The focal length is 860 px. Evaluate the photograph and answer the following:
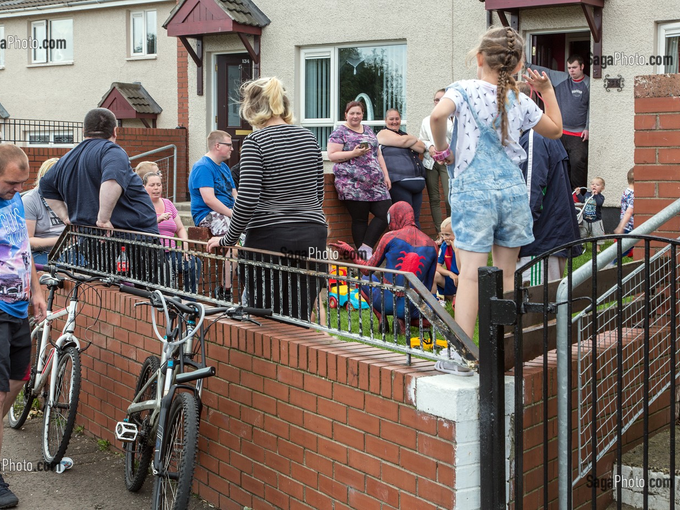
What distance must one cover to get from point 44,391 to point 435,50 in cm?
888

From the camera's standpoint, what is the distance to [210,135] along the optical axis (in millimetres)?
7433

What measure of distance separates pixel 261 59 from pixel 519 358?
12800 millimetres

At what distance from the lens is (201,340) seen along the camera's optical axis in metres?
4.35

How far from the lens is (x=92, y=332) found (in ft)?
20.4

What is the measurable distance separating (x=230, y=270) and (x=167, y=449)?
110 cm

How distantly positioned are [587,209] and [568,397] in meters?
7.27

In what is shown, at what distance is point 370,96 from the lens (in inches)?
559

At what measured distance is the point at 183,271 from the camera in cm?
533

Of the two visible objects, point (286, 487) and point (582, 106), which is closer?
point (286, 487)

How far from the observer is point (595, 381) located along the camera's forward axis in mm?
3242

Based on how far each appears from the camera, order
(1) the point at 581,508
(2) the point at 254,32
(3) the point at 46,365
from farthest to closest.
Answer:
(2) the point at 254,32 → (3) the point at 46,365 → (1) the point at 581,508

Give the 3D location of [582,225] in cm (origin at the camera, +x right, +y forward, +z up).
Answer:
(285, 1022, 35)

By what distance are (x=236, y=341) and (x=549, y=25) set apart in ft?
28.7

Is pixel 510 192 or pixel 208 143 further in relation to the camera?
pixel 208 143

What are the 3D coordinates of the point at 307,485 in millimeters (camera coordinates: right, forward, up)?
(-155, 4123, -1099)

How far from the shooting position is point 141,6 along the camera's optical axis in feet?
60.9

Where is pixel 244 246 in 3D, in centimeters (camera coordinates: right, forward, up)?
(-54, 490, 5)

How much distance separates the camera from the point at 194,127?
16620 mm

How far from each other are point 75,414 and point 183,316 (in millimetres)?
1358

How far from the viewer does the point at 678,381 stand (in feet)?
14.5

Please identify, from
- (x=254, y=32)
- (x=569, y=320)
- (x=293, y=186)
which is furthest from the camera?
(x=254, y=32)

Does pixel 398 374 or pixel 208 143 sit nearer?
pixel 398 374
